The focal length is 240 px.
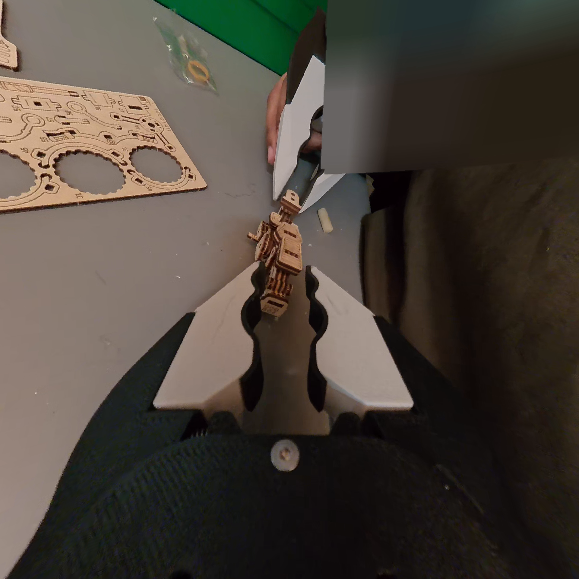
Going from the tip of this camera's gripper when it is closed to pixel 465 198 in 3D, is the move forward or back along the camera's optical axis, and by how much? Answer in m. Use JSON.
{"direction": "forward", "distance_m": 0.031}

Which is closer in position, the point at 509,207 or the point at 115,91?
the point at 509,207

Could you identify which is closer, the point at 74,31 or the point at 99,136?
the point at 99,136

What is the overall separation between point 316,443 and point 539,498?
0.160 meters

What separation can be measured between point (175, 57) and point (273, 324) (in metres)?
0.257

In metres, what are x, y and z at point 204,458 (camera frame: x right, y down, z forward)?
(-0.017, 0.034, 0.049)

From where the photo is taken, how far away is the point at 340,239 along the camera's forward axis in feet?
0.855

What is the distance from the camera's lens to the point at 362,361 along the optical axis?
0.076 m

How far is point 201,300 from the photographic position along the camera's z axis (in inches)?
6.06

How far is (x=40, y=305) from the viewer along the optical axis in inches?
4.42

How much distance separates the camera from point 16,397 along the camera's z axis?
0.097 meters

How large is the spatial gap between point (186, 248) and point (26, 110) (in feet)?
0.381

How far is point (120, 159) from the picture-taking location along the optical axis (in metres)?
0.161

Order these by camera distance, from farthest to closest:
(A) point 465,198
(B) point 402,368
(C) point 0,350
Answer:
(A) point 465,198, (C) point 0,350, (B) point 402,368

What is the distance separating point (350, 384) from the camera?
0.225ft

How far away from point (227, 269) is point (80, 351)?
91mm

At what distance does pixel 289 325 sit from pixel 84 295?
122 mm

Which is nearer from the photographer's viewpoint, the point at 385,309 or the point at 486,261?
the point at 486,261

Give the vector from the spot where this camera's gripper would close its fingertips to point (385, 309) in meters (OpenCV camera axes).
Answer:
(0.093, 0.034, 0.083)

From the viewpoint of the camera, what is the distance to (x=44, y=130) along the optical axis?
0.142m

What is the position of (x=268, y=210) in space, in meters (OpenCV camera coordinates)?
(-0.019, -0.072, 0.221)

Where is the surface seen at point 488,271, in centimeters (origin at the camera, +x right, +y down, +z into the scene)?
(13.4, -1.2, 16.3)

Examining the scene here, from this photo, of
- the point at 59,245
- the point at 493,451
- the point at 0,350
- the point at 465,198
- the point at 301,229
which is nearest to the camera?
the point at 0,350

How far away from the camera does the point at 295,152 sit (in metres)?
0.178

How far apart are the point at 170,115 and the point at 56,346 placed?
196mm

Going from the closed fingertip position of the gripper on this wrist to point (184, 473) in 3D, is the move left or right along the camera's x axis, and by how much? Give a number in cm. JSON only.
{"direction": "left", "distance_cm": 2.1}

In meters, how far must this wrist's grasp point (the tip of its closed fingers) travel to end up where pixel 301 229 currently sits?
0.092
